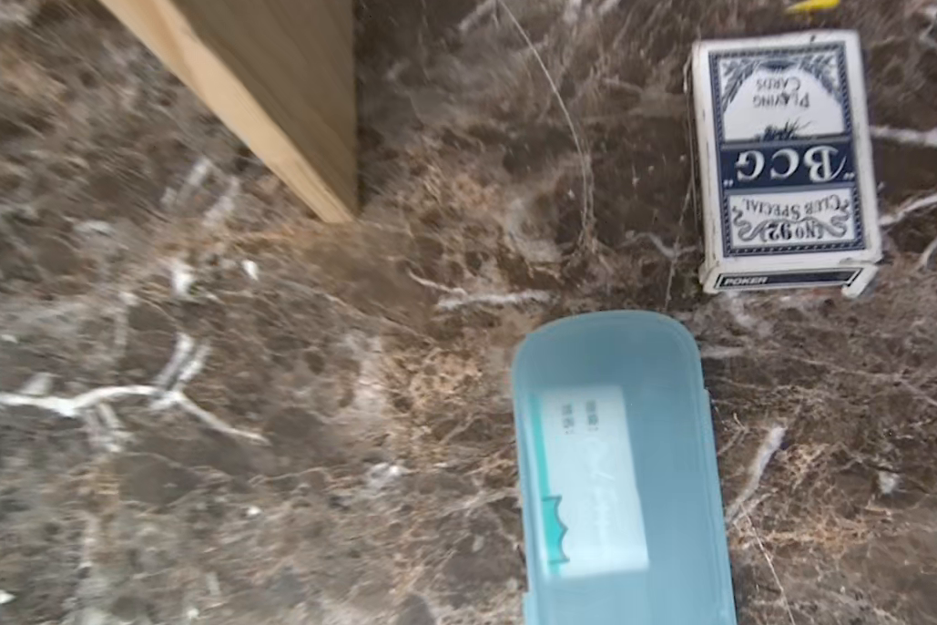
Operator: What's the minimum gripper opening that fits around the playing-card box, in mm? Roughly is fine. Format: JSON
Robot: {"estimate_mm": 67}
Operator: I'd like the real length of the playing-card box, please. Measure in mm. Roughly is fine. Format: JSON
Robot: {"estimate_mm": 95}
